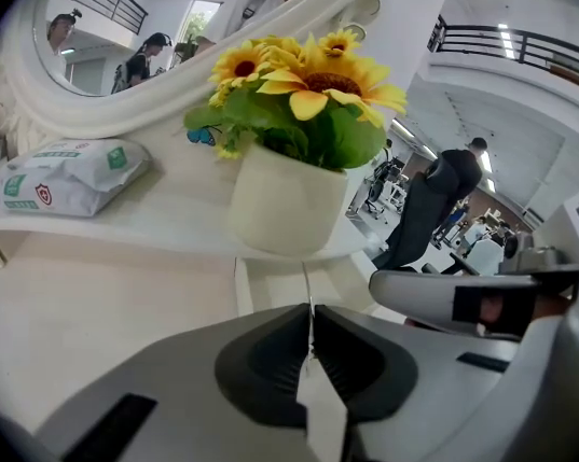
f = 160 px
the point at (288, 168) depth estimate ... 4.1 inches
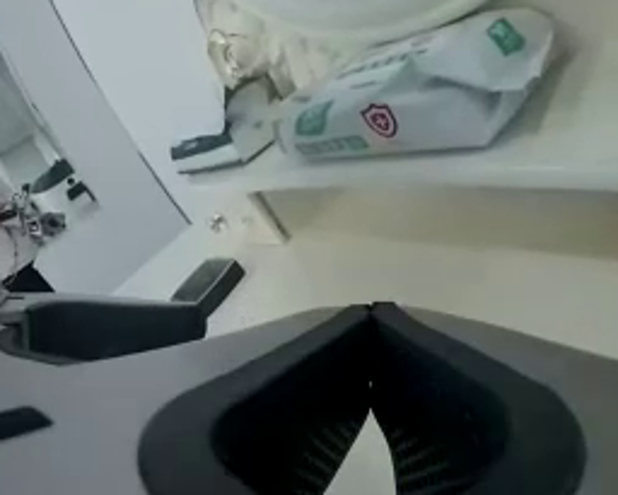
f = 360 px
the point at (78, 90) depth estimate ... 50.8 inches
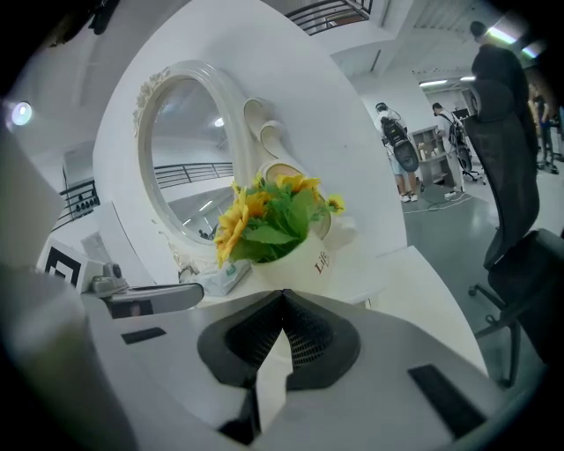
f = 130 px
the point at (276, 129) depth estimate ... 8.1 inches
